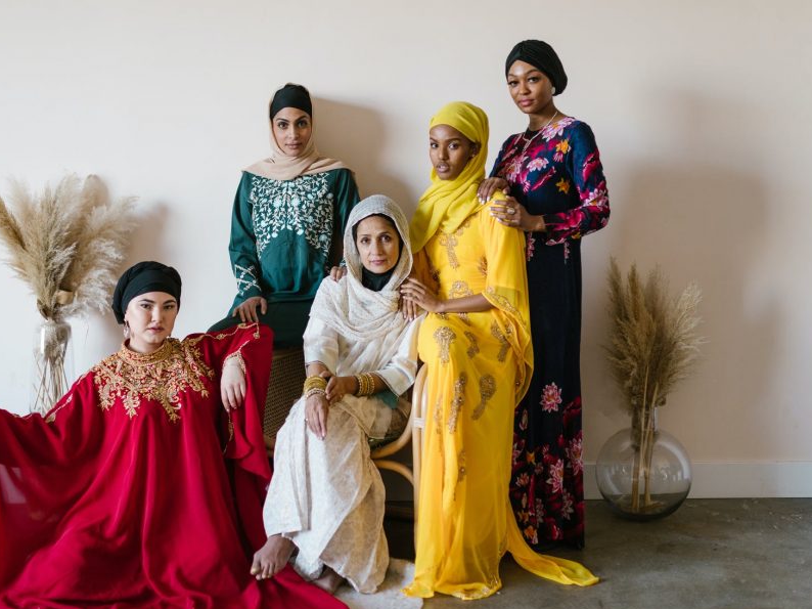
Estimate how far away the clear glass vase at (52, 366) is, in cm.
332.2
